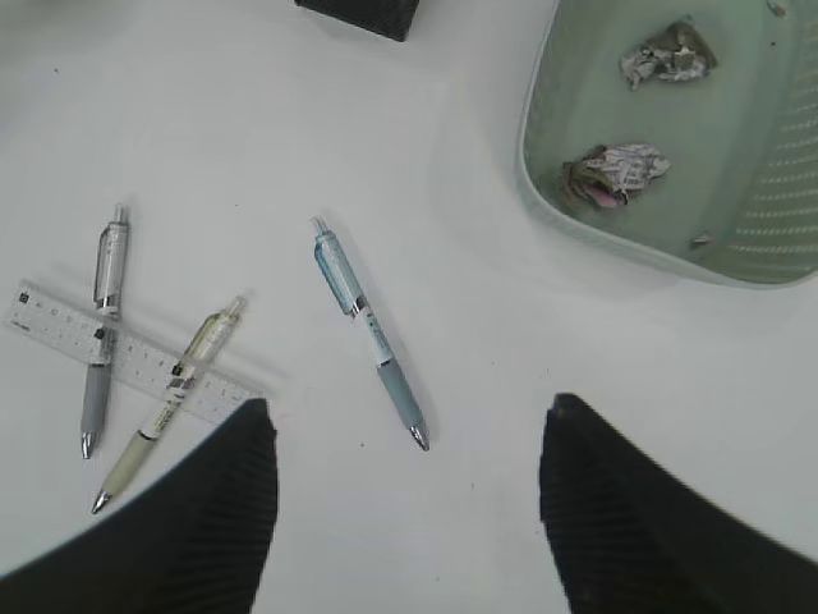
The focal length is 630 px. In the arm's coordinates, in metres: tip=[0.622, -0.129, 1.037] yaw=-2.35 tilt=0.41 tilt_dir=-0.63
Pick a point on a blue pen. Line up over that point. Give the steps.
Blue pen: pixel (371, 333)
Where the gripper would land: (424, 317)
Error right in the picture ~ -0.030 m
Error up in the picture ~ -0.009 m
Picture right, in the arm's axes = (cos(yaw), sin(yaw)) = (cos(-2.35), sin(-2.35)) = (-0.703, -0.711)
Picture up, in the arm's axes = (-sin(yaw), cos(yaw)) = (0.711, -0.703)
Move = error right * picture right + error up * picture up = -0.030 * (-0.703, -0.711) + (-0.009) * (0.711, -0.703) = (0.015, 0.028) m
Goal = tip + move = (0.622, -0.129) + (0.015, 0.028) = (0.637, -0.101) m
Distance to move = sqrt(0.015**2 + 0.028**2) = 0.032 m
Lined up before the move (within 0.02 m)? 0.032 >= 0.02, so no
